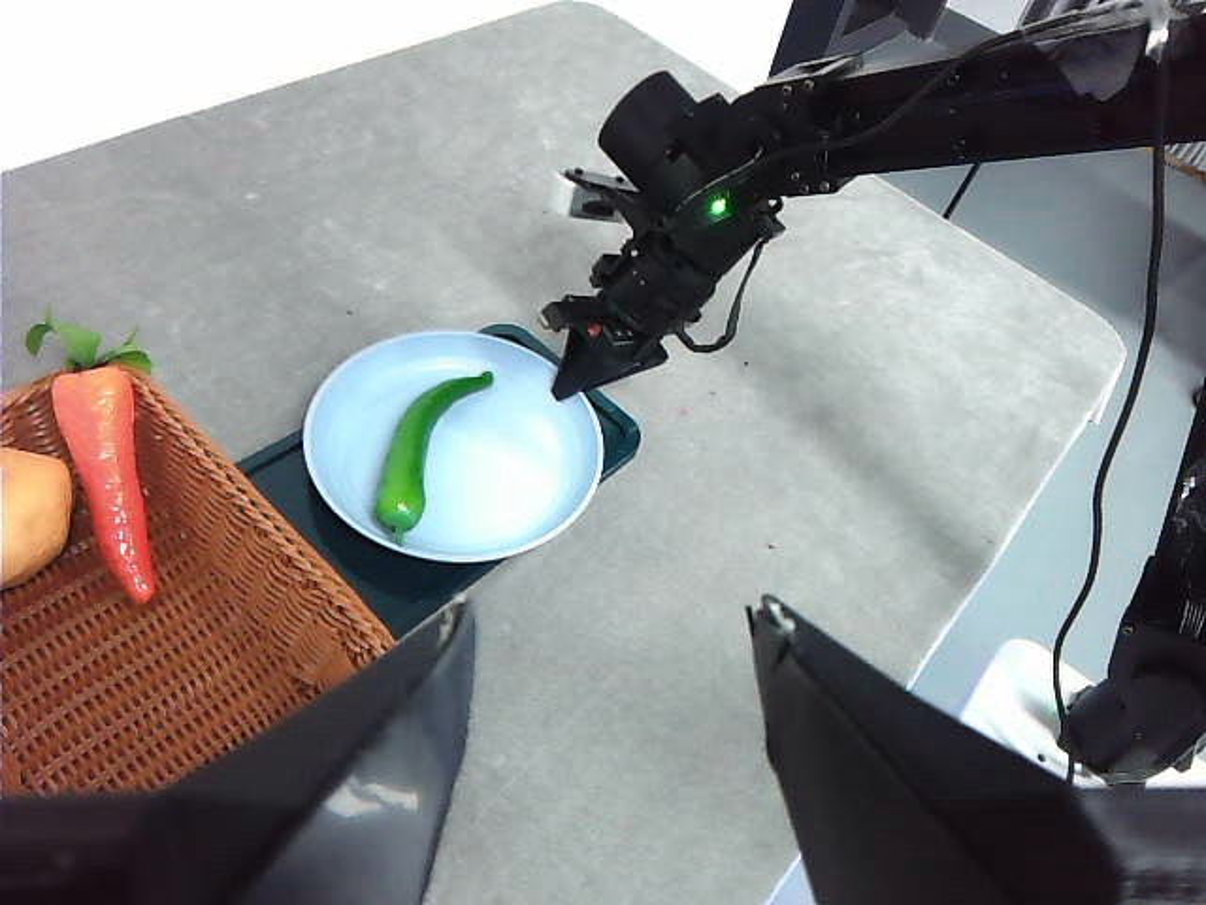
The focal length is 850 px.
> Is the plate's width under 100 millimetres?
No
